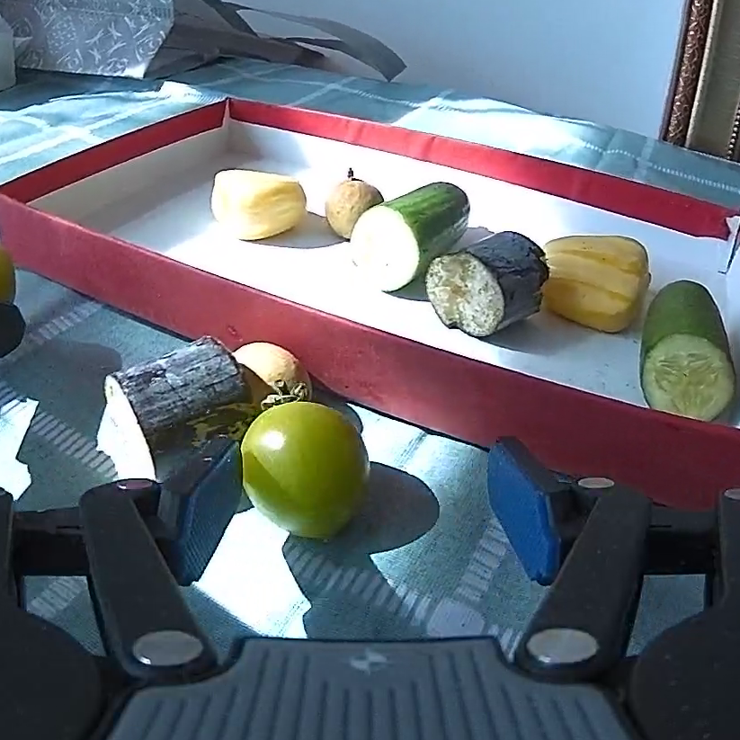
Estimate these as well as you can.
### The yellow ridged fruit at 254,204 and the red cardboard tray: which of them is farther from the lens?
yellow ridged fruit

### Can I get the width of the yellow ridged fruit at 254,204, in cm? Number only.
3.1

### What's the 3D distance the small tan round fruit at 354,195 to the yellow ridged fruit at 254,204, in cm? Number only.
4.5

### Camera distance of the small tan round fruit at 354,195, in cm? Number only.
30.2

